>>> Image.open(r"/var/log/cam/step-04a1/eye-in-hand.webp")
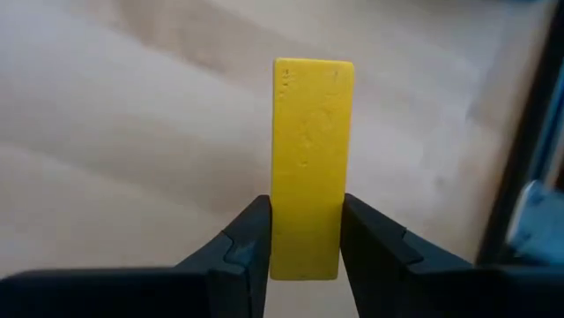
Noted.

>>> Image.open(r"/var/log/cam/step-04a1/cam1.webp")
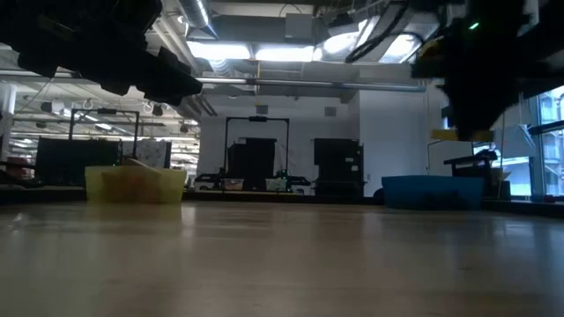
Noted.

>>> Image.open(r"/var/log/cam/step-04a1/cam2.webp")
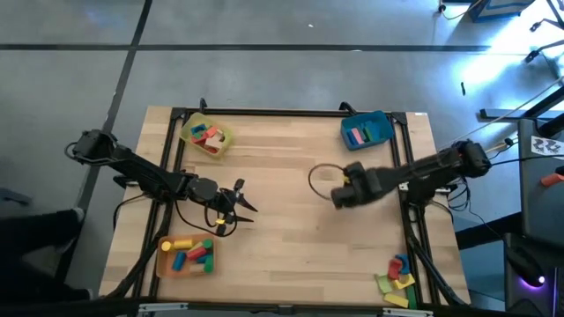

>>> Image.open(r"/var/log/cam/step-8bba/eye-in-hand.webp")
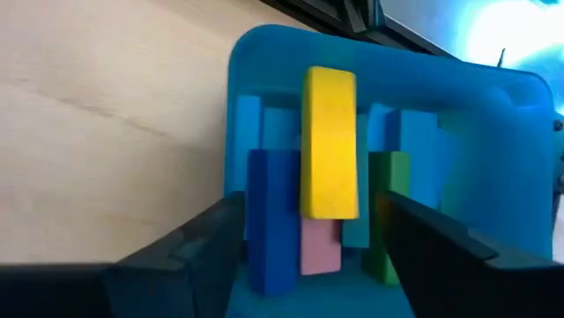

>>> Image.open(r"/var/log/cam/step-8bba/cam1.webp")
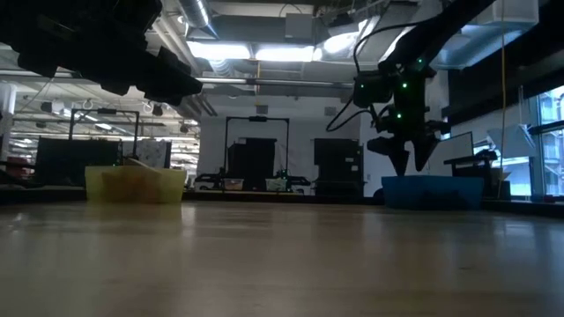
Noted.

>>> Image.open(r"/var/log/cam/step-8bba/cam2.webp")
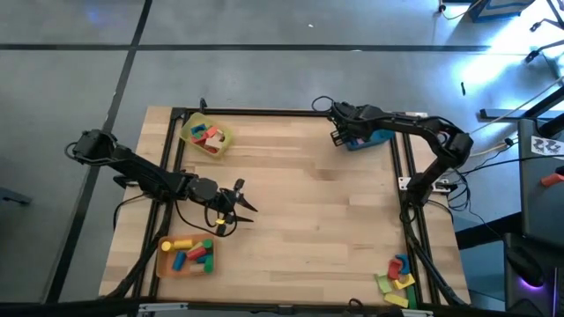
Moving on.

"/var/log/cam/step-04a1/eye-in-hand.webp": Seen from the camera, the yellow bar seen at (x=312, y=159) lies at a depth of 9.2 cm.
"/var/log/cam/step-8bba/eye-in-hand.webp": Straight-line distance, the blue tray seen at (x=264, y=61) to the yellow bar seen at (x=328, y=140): 4.6 cm.
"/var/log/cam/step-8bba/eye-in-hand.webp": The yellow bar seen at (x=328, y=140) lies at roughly 13.5 cm from the camera.
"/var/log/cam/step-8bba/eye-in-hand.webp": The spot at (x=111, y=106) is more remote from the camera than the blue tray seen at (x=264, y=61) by 2.8 cm.
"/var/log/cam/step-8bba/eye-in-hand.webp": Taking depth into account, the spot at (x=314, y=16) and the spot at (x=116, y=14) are 11.6 cm apart.
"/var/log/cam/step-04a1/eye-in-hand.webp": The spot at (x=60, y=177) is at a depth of 19.2 cm.
